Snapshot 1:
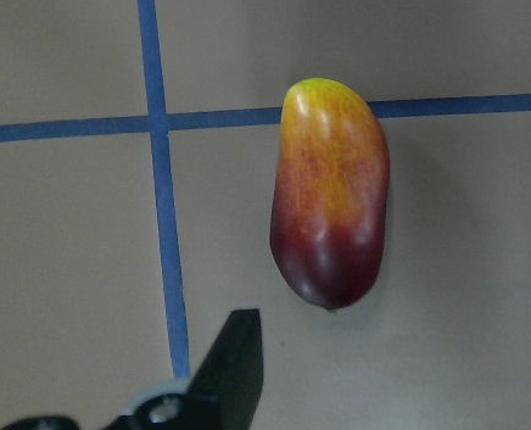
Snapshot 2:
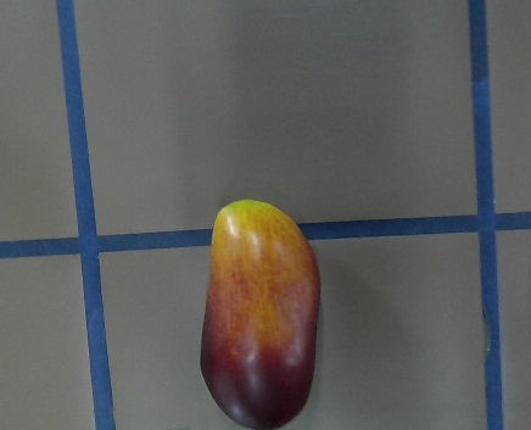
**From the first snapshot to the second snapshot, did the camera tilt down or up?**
up

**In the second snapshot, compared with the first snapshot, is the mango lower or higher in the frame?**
lower

